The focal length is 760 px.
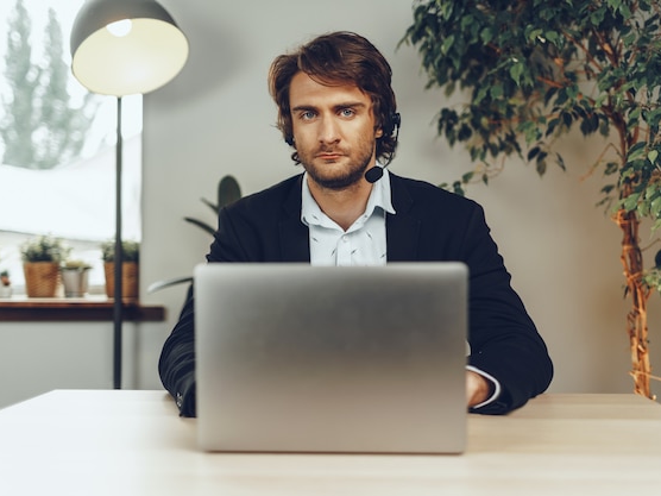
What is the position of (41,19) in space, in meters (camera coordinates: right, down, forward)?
(-1.21, -0.95, 3.18)

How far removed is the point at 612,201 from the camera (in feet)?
9.43

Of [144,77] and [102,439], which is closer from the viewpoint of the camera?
[102,439]

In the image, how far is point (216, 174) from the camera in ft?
9.80

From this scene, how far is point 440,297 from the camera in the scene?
0.87m

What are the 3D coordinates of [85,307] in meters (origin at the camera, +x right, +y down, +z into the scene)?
(-0.97, 0.23, 3.00)

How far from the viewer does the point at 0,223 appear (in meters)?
3.19

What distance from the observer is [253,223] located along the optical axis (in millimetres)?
1814

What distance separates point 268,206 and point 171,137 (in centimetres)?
128

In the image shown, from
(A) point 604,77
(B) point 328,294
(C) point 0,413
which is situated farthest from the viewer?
(A) point 604,77

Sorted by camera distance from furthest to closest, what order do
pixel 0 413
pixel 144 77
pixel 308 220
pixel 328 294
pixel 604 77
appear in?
1. pixel 144 77
2. pixel 604 77
3. pixel 308 220
4. pixel 0 413
5. pixel 328 294

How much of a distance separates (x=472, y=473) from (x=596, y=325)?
2.26 meters

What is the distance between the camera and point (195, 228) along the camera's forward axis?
118 inches

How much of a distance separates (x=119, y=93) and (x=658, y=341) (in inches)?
87.5

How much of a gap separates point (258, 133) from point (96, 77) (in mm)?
660

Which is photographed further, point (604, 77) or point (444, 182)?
point (444, 182)

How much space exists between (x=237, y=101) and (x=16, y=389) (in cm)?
144

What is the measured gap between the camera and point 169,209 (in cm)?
299

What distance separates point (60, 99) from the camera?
10.5 feet

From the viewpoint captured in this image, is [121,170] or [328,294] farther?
[121,170]

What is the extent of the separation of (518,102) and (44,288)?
77.7 inches

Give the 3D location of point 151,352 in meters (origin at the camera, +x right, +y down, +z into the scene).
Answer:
(-0.71, 0.41, 3.01)

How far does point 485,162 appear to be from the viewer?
2688 millimetres
